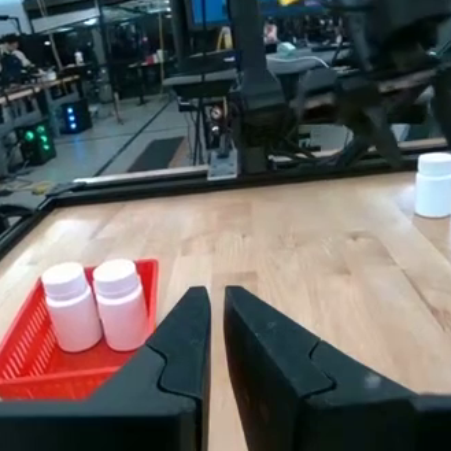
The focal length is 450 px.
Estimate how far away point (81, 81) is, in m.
4.68
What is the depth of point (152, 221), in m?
0.66
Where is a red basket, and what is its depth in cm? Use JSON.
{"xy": [40, 361], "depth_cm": 36.2}
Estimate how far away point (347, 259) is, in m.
0.46
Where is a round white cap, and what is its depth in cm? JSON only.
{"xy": [117, 278], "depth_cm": 35.7}
